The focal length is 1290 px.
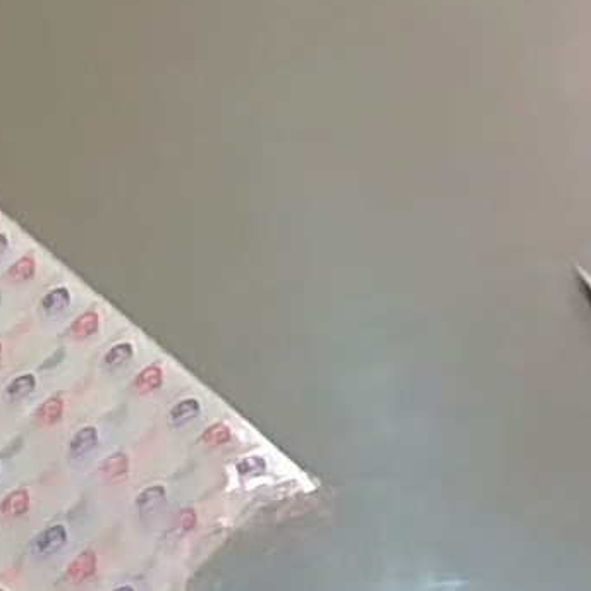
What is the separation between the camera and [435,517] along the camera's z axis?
693mm

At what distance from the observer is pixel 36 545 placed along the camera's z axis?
0.660 meters

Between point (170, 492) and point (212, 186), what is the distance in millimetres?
813

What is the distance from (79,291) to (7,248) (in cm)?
5.4

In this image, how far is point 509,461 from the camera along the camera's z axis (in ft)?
2.336

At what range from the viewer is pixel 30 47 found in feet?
4.378

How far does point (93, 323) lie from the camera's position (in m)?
0.724

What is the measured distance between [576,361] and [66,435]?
0.285 m

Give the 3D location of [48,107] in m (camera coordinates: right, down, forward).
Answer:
(-0.254, -0.193, 1.333)

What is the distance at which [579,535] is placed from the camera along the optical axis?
0.689m

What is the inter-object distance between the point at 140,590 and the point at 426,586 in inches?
5.88

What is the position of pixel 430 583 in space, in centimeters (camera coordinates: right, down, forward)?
(7.0, 15.0, 67.0)

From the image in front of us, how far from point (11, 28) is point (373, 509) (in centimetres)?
80.4

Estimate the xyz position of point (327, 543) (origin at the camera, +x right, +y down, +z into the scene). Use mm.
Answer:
(16, 128, 660)

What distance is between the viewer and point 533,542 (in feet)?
2.260

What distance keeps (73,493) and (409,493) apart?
18.1cm

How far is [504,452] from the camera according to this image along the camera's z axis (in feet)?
2.345

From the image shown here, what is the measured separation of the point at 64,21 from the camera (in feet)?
4.401
